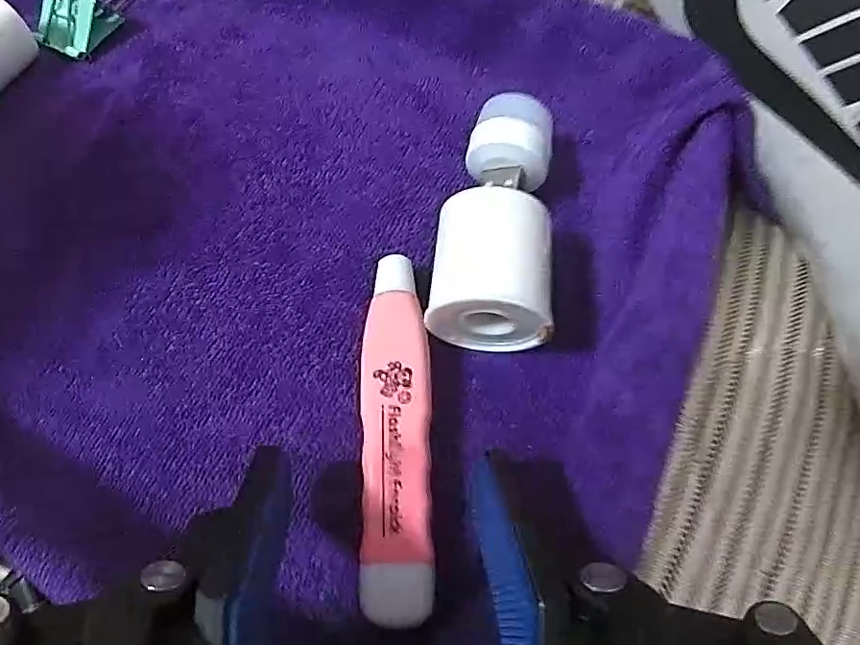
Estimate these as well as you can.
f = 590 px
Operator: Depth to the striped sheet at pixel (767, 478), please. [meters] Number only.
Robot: 0.137
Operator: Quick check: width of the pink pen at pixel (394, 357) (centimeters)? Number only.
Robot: 1.4
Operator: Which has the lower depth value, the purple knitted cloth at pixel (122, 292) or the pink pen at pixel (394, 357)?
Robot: pink pen
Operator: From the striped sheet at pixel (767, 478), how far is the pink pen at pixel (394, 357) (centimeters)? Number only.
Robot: 11.2
